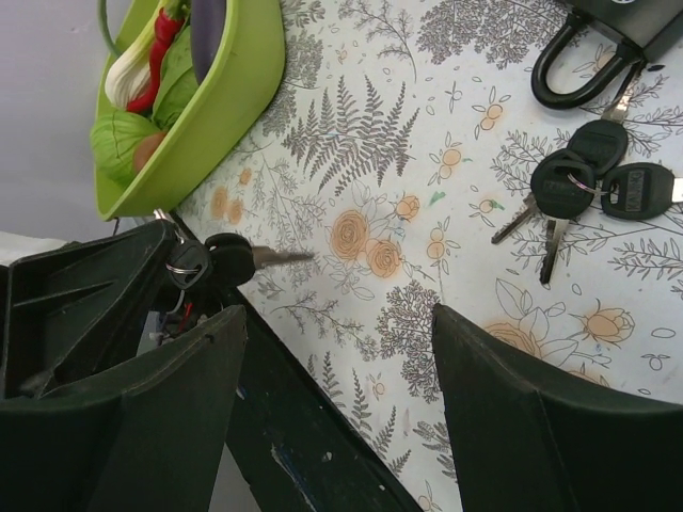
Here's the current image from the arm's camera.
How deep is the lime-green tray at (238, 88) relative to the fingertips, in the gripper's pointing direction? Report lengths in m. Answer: Estimated 0.282 metres.
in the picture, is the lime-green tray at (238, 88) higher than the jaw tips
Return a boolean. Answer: True.
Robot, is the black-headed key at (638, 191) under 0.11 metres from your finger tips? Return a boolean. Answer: False
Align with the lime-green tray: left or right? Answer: left
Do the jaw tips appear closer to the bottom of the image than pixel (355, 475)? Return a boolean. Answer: False.
